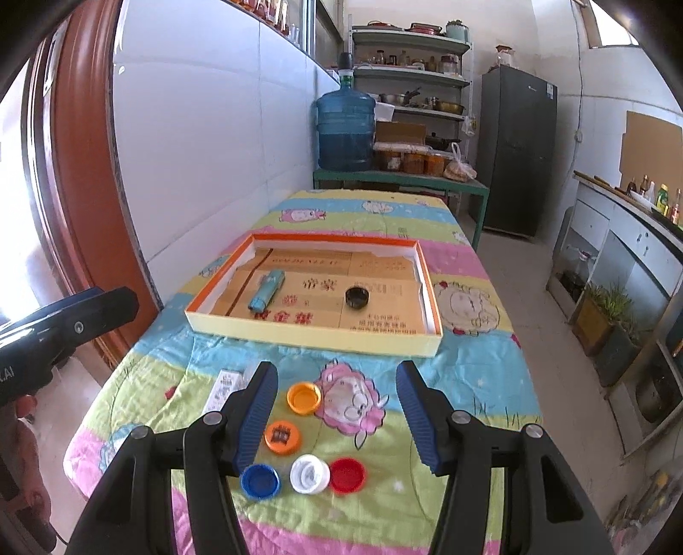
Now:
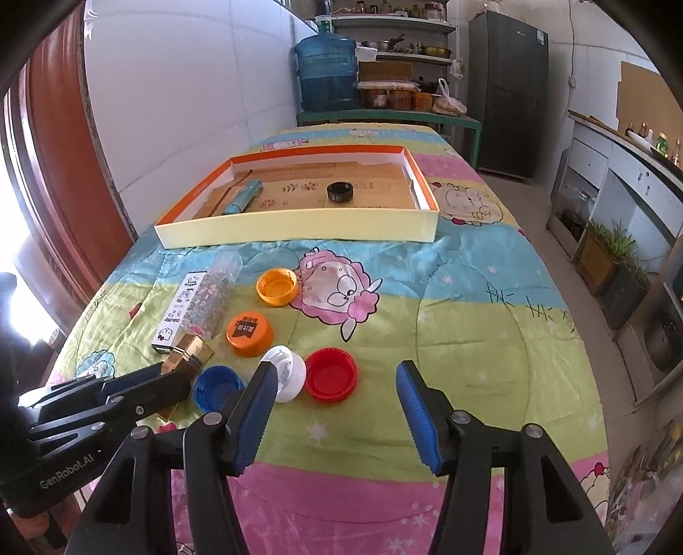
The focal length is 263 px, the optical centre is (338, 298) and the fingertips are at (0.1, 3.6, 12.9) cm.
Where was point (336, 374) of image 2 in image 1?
[351, 475]
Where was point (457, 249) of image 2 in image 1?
[454, 364]
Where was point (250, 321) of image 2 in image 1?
[284, 430]
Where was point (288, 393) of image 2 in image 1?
[316, 489]
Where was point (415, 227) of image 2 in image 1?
[420, 346]
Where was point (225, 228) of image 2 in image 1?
[255, 331]
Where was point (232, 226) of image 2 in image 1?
[261, 331]
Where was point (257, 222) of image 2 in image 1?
[285, 331]
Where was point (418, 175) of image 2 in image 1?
[428, 282]
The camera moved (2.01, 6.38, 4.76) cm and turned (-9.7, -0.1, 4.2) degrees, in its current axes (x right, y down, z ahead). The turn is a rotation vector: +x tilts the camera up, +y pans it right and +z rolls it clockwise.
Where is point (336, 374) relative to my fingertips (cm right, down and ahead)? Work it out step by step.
Same point in image 1: (351, 475)
Lens distortion: too large to triangulate
Depth by eye ≈ 14.6 cm
Right of the camera ≈ -0.1 cm
Down from the camera ≈ 4.4 cm
Offset = (right, down, depth) − fingertips = (-0.1, 4.4, 14.6) − (0.1, 3.6, 12.9) = (-0.2, 0.8, 1.7) cm
Would the fingertips close on that exact spot? maybe
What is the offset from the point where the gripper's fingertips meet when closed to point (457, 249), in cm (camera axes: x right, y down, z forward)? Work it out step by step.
Same point in image 1: (454, 364)
Lens distortion: too large to triangulate
Depth by eye ≈ 22.5 cm
Right of the camera ≈ 11.1 cm
Down from the camera ≈ -4.6 cm
Offset = (right, down, depth) − fingertips = (11.1, -4.6, 22.5) − (0.1, 3.6, 12.9) = (11.0, -8.2, 9.6) cm
Would the fingertips close on that exact spot? no
